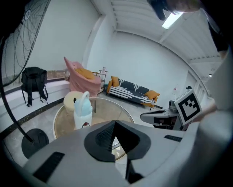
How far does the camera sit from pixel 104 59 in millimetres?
1963

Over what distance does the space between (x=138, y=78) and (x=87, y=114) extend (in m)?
2.23

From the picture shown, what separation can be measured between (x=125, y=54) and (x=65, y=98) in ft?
7.65

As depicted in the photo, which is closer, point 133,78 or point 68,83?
point 68,83

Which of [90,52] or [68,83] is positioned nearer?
[68,83]

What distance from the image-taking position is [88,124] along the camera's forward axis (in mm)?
201

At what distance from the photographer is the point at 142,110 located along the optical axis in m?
1.61

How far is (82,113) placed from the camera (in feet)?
0.57

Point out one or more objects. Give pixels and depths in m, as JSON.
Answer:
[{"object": "bottle", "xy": [82, 111], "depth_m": 0.173}]

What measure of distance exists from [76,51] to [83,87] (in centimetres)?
96.7

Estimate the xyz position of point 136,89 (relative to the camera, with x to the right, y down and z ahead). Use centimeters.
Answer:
(84.1, -19.2, 212.8)

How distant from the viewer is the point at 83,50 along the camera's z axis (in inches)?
42.97

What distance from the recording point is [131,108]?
62.09 inches

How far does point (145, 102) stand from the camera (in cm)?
160.0

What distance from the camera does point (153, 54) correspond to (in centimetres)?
166.1

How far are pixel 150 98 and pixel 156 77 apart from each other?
3.331 feet

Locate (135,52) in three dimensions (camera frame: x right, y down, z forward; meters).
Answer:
(0.786, -1.640, 1.767)

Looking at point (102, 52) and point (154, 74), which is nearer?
point (102, 52)
